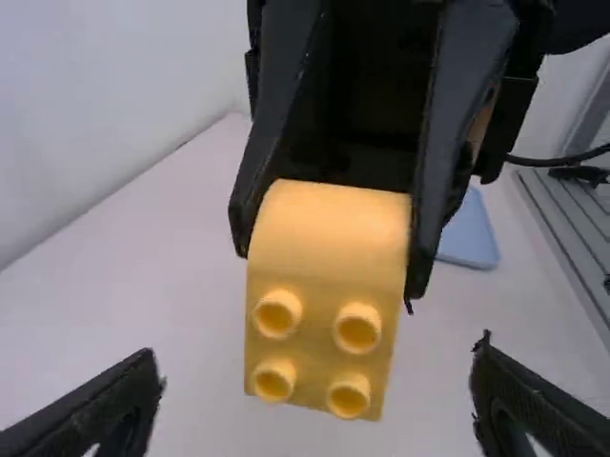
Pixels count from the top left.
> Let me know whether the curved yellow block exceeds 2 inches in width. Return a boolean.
false
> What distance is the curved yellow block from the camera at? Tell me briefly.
Seen from the camera, the curved yellow block lies at a depth of 3.0 inches.
